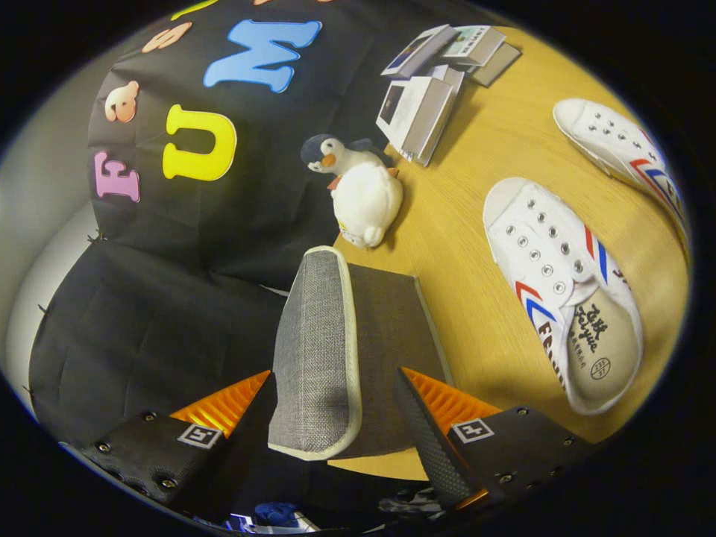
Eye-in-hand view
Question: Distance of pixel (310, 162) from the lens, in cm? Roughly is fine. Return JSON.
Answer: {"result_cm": 51}

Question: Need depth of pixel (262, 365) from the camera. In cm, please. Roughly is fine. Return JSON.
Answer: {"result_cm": 84}

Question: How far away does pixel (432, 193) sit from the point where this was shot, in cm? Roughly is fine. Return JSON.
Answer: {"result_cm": 39}

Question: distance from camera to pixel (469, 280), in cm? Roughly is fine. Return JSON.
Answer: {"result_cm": 28}

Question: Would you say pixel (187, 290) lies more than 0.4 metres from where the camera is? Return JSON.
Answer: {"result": true}

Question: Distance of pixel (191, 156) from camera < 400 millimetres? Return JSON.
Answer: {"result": false}

